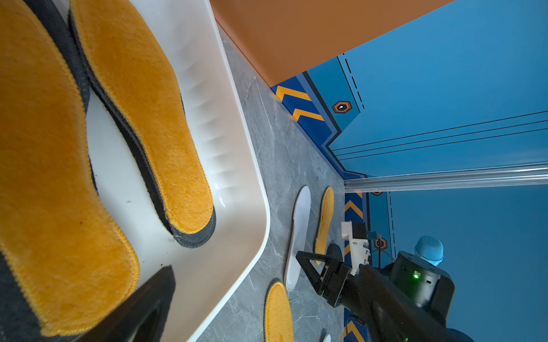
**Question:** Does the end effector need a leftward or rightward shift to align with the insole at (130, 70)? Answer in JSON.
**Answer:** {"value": "left"}

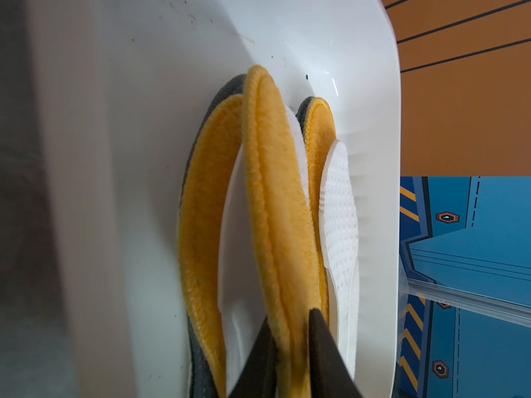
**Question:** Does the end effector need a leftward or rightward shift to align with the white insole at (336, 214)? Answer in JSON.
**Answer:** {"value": "right"}

